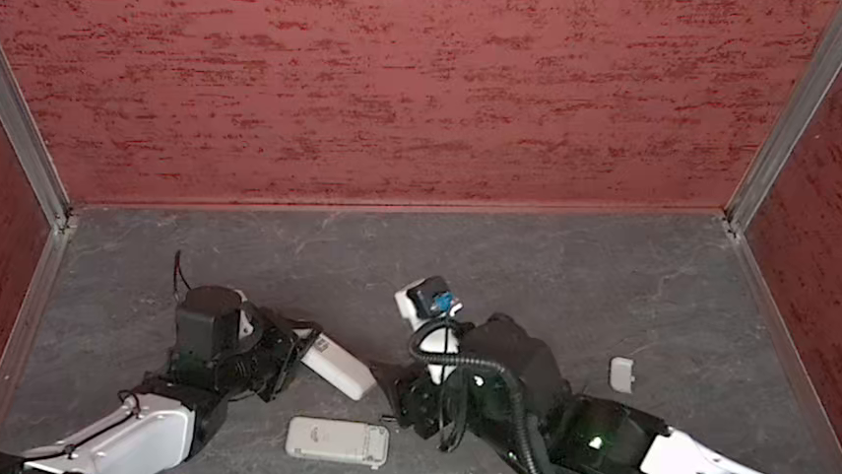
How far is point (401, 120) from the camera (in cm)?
112.6
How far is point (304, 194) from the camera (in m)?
1.260
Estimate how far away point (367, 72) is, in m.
1.053
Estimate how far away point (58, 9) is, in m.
0.988
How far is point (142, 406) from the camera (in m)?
0.625
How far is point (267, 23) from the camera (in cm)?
99.7
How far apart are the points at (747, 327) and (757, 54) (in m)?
0.406
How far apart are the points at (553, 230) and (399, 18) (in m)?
0.457
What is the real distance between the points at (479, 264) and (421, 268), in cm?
9.6
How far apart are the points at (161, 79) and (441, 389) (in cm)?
69.0
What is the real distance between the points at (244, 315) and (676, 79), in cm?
75.3
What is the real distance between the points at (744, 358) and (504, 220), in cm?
42.5
